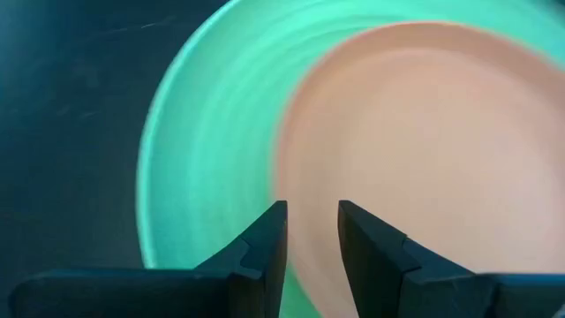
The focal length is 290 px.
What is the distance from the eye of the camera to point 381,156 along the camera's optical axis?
161 mm

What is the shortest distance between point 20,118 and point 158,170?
0.087 meters

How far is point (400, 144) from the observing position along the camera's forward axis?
0.165 meters

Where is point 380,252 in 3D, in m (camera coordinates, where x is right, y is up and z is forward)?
(0.023, -0.022, 0.068)

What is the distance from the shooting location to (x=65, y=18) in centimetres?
17.9

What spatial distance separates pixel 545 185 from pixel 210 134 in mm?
195

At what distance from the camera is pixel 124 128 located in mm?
162

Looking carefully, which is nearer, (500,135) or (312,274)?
(312,274)

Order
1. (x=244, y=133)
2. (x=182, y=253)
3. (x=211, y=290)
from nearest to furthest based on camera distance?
(x=211, y=290)
(x=182, y=253)
(x=244, y=133)

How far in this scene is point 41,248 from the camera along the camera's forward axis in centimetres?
13.7

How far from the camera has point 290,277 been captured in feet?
0.440

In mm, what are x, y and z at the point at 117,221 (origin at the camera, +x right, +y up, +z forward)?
(-86, -30, 146)

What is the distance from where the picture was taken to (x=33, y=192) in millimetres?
146

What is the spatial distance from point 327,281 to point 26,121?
183 mm

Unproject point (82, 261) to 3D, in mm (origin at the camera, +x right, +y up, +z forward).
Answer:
(-99, -48, 138)

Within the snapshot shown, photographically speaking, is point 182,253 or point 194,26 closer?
point 182,253

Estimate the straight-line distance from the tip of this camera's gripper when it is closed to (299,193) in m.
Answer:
0.039

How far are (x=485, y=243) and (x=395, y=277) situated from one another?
0.125m

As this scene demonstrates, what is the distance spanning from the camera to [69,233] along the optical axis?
141 mm

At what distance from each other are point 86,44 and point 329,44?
5.94 inches

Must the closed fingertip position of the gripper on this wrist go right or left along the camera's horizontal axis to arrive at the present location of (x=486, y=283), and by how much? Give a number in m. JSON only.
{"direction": "right", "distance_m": 0.017}

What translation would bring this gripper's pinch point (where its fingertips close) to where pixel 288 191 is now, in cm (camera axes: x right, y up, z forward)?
(-0.8, 0.4, 3.9)

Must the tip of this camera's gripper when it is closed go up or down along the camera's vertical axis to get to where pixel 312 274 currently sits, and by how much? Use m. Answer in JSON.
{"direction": "down", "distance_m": 0.035}

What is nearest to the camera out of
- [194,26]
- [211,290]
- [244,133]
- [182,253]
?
[211,290]

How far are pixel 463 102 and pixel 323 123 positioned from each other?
0.092m

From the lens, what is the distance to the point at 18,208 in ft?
0.469

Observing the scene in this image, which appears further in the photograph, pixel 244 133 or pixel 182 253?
pixel 244 133
